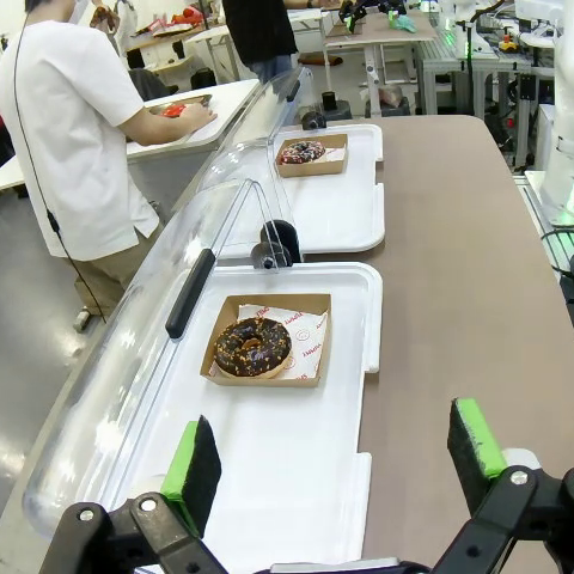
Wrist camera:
**For my lab report, what is the width of the chocolate donut at pixel (252, 347)?**
90 millimeters.

**How far away does the chocolate donut at pixel (252, 347) sit from the point where this was shot?**
509 millimeters.

